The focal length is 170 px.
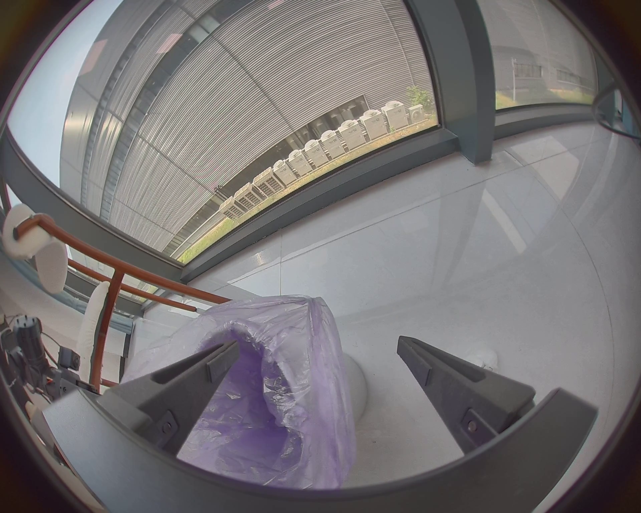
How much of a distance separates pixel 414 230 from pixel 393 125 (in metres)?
0.332

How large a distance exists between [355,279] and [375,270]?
0.052 meters

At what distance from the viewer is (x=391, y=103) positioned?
35.9 centimetres

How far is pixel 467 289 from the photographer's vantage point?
261 millimetres

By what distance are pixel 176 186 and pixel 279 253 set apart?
47.2 cm

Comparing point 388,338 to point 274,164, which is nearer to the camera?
point 388,338

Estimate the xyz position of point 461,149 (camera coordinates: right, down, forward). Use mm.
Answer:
(409, -310, 360)

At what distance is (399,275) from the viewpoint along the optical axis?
0.344 m

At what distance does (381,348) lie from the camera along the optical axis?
301 mm

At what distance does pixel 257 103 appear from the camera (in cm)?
34.3

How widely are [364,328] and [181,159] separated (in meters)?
0.716

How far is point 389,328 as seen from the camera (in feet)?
1.016

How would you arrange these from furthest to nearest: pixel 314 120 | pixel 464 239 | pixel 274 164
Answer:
1. pixel 274 164
2. pixel 314 120
3. pixel 464 239

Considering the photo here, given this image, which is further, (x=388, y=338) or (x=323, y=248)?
(x=323, y=248)

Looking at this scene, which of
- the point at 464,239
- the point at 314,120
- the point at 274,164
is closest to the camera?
the point at 464,239

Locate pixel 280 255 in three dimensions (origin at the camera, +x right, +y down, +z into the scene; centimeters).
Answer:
(-12.7, -0.3, 55.8)

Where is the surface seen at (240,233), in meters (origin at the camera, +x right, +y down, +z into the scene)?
(-0.323, -0.097, 0.671)

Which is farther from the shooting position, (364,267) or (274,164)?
(274,164)

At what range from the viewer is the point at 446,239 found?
1.049ft

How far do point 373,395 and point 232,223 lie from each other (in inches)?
29.81

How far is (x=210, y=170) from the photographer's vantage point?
48.2 centimetres

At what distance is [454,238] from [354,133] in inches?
15.59

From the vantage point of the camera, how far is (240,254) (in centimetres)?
68.8
